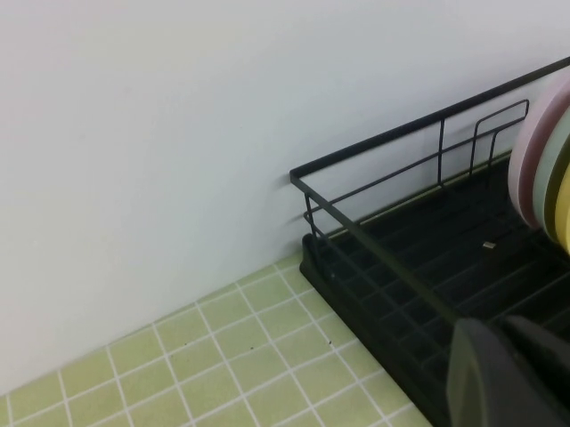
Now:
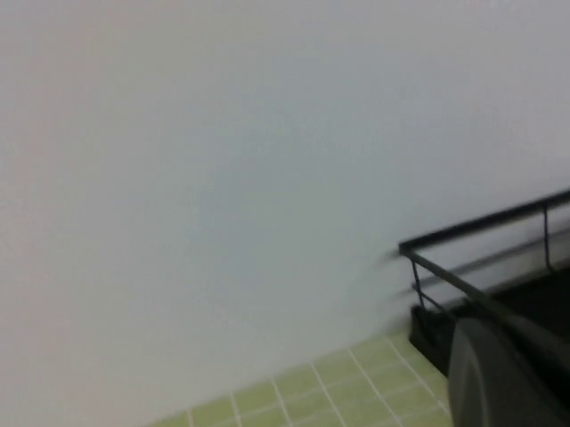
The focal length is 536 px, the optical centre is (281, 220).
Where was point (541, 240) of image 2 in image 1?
[435, 156]
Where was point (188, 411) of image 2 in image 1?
[57, 374]
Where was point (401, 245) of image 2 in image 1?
[292, 174]
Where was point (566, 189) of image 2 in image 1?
[465, 103]
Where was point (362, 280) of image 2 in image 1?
[252, 217]
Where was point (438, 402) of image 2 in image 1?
[331, 345]
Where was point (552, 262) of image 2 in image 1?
[443, 178]
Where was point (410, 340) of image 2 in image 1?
[301, 271]
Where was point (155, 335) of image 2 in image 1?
[2, 308]
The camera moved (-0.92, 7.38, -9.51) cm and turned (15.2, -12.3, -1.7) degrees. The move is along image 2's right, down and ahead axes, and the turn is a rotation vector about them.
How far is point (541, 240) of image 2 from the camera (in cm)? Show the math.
Same point in image 1: (435, 156)
Lens distortion: small
Corrected for the turn = (435, 156) rotated by (-15.2, 12.3, 1.7) degrees = (572, 307)
Shift in y = 307 - 240 = 67 px
Pixels from centre = 307 - 220 = 87 px
Depth = (focal length × move down - pixels from centre × move ahead) / shift = (536 × 7.38 - 87 × (-9.51)) / 67 = (3955.68 - (-827.37)) / 67 = 4783.05 / 67 = 71.4 cm
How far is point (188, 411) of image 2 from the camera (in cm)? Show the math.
Same point in image 1: (57, 374)
Lens distortion: small
Corrected for the turn = (57, 374) rotated by (-15.2, 12.3, 1.7) degrees = (159, 522)
Shift in y = 522 - 411 = 111 px
Pixels from centre = 522 - 220 = 302 px
Depth = (focal length × move down - pixels from centre × move ahead) / shift = (536 × 7.38 - 302 × (-9.51)) / 111 = (3955.68 - (-2872.02)) / 111 = 6827.7 / 111 = 61.5 cm
